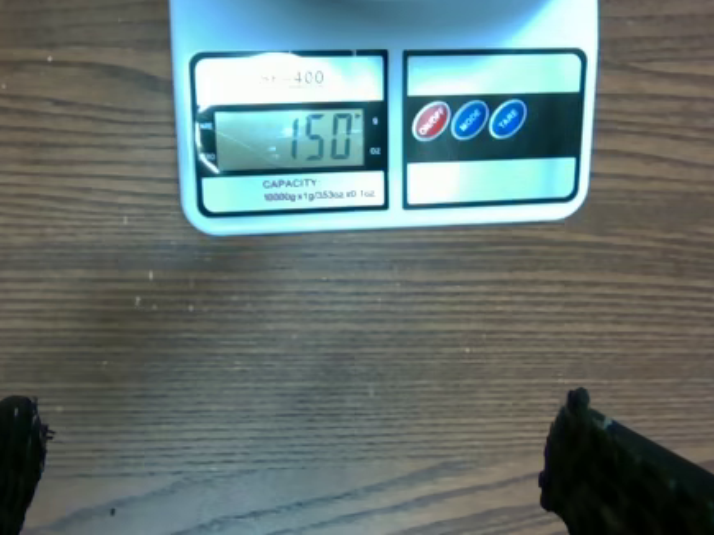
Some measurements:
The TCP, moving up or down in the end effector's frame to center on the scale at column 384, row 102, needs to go 3.3 centimetres up.
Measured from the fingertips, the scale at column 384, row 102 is 12.7 centimetres away.
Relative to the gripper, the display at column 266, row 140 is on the left.
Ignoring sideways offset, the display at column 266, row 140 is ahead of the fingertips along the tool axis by 11.2 centimetres.
